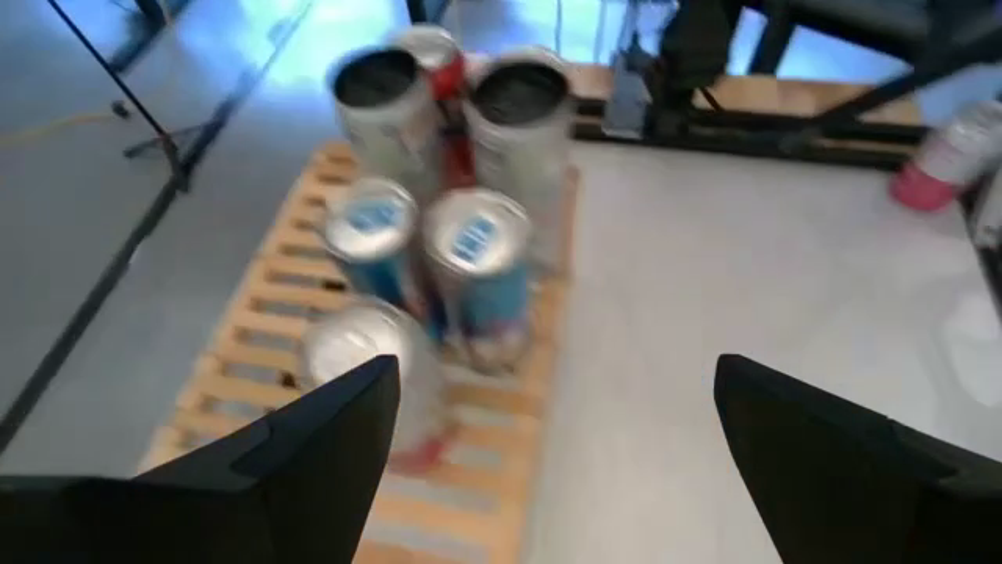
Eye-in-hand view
The blue-and-silver can near column 478, row 227 has a width of 47 millimetres.
In this image, the depth of the lid near column 370, row 220 is roughly 256 millimetres.
Measured in 3D, the distance from the pink-and-white canned beverage near column 958, row 154 to the lid near column 370, row 220 is 636 millimetres.
The lid near column 370, row 220 is roughly 46 millimetres across.
